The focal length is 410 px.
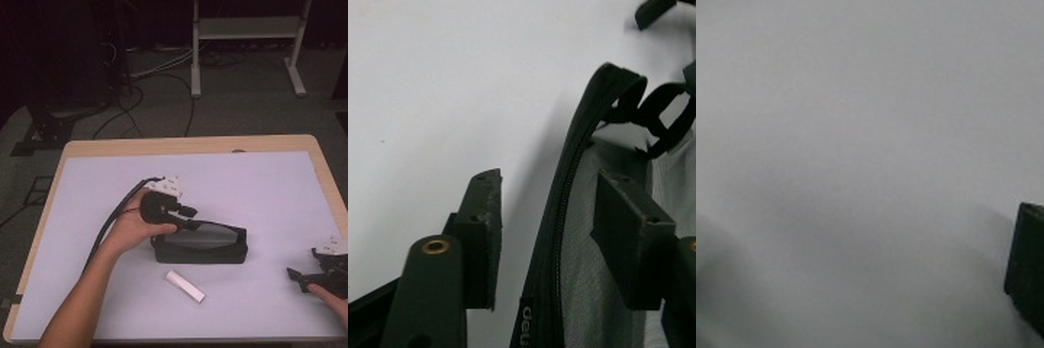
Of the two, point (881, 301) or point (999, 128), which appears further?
point (999, 128)

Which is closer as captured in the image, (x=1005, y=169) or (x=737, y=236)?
(x=737, y=236)

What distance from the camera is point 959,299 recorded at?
0.10 metres

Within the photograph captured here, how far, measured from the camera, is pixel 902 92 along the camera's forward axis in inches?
5.34

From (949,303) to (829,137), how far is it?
56mm

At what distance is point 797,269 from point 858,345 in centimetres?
2.3

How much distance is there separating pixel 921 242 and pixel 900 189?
0.02 m

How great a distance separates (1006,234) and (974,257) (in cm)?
1.2

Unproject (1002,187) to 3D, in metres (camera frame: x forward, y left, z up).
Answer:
(0.121, -0.036, -0.004)

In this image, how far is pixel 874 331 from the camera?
0.313 feet

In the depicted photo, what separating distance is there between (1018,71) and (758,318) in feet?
0.37

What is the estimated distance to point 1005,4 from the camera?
16.5 cm

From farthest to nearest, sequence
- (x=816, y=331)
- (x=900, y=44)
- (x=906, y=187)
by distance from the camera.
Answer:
(x=900, y=44) → (x=906, y=187) → (x=816, y=331)

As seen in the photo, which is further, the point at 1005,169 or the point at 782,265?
the point at 1005,169

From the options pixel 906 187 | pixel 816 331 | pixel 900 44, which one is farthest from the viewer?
pixel 900 44

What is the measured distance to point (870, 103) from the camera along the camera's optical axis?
132 mm

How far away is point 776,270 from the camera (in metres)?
0.10

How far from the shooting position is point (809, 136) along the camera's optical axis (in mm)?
122

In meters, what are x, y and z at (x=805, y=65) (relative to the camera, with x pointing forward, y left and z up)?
(0.137, 0.022, 0.036)

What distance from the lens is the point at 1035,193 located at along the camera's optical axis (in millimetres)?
122

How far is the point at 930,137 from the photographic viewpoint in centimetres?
12.8

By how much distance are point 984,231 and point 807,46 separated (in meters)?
0.08

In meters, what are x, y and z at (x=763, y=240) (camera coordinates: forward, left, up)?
(0.103, 0.027, -0.017)
